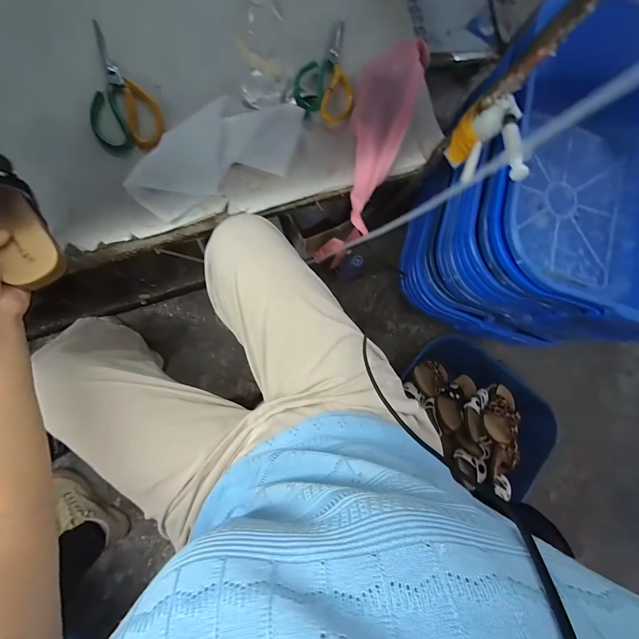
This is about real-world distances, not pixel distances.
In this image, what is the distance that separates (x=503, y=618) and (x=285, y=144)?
1.877ft

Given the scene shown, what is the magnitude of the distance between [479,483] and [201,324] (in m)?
0.95

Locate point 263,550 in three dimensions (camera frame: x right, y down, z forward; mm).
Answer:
(-34, 140, 182)

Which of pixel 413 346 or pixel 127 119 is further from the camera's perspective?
pixel 413 346

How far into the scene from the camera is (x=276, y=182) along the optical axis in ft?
1.65

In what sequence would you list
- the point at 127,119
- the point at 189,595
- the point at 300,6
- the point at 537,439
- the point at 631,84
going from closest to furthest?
the point at 189,595 < the point at 631,84 < the point at 127,119 < the point at 300,6 < the point at 537,439

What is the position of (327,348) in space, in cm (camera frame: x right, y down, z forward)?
(1.1, 4.1, 42.2)

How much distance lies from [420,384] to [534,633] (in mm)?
747

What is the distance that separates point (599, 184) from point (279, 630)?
1.01 meters

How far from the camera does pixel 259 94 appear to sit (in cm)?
49.9

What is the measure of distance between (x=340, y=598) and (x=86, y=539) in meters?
0.97

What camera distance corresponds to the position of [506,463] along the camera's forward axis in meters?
0.87

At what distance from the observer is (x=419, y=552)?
15.9 cm

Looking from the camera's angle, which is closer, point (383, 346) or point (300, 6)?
point (300, 6)

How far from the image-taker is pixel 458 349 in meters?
0.97

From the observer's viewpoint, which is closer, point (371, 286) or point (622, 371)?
point (371, 286)

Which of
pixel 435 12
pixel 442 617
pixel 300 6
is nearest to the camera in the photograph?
pixel 442 617

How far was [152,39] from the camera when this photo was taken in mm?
461

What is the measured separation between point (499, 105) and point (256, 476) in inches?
21.07

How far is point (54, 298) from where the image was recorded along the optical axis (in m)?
0.78

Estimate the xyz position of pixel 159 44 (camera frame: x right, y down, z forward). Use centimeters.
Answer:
(-24.6, -42.3, 46.3)

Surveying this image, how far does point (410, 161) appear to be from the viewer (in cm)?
54.2

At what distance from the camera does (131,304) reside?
0.83 metres
